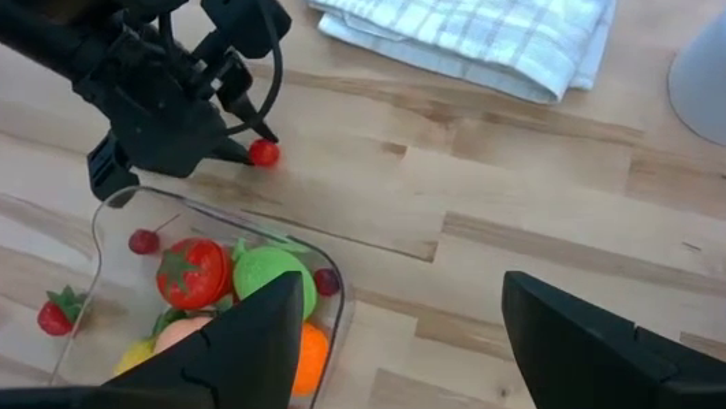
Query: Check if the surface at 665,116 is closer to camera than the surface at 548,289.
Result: No
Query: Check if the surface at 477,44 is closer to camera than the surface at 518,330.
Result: No
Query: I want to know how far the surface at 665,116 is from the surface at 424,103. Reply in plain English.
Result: The real-world distance between the surface at 665,116 and the surface at 424,103 is approximately 7.5 inches.
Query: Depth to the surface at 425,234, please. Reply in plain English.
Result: The surface at 425,234 appears at a camera distance of 13.9 inches.
